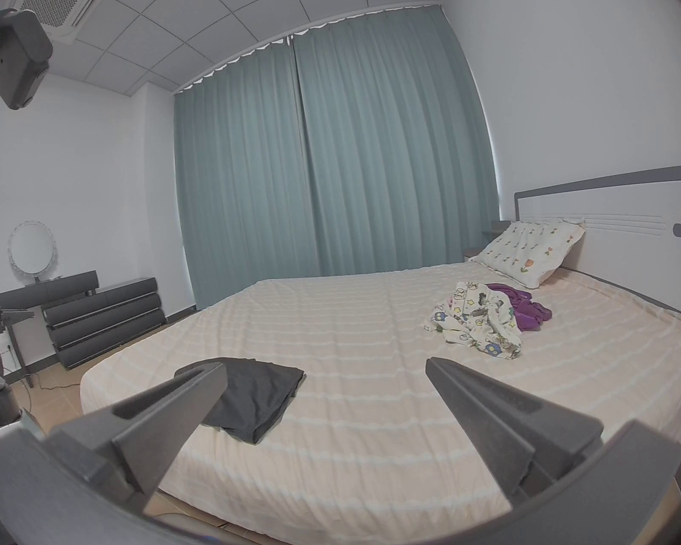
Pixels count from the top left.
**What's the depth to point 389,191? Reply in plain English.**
Looks like 5.8 feet.

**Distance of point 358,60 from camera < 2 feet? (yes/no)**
No

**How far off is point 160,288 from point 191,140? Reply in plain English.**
Estimated: 5.7 feet.

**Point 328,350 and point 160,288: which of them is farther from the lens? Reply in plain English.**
point 160,288

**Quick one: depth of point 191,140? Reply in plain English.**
I'd say 6.5 feet.

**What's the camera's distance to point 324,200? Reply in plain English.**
Approximately 6.2 feet.

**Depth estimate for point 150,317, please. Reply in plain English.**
6.0 feet.

